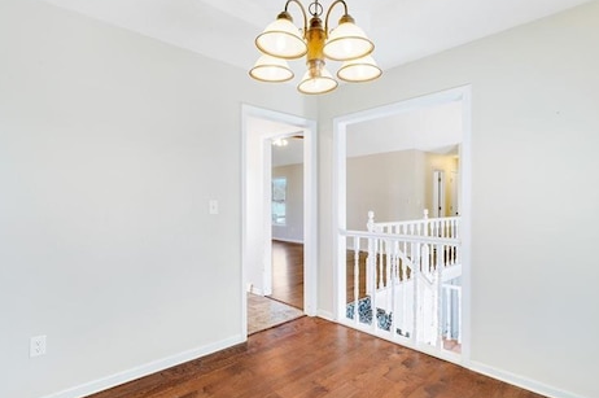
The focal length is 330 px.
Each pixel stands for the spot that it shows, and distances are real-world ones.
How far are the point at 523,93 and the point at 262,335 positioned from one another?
274 cm

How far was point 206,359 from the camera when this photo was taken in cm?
255

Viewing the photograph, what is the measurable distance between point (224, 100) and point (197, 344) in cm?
195

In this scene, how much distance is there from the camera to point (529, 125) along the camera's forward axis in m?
2.09

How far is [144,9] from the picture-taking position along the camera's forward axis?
206cm

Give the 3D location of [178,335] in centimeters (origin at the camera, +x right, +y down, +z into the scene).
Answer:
(-90, 101, 250)

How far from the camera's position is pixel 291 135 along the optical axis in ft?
12.4

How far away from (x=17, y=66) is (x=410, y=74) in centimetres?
262

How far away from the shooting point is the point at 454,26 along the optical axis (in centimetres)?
218

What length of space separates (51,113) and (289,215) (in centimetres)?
828

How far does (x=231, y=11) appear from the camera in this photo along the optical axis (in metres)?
2.15

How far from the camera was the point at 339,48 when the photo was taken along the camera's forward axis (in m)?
1.36

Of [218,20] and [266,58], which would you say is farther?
[218,20]

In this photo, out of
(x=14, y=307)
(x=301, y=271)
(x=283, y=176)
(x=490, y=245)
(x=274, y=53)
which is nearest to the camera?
(x=274, y=53)

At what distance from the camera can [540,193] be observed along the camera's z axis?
81.1 inches

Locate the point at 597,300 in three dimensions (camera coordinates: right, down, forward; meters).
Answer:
(1.70, 0.58, 1.86)

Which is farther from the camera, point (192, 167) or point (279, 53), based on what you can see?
point (192, 167)

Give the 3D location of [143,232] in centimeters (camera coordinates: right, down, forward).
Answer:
(-107, 23, 232)

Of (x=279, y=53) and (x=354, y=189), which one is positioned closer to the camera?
(x=279, y=53)

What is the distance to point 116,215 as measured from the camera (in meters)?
2.20

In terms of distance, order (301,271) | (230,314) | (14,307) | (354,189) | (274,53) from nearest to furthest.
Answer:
(274,53), (14,307), (230,314), (301,271), (354,189)

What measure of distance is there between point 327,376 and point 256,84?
93.7 inches

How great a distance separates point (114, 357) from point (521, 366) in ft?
8.71
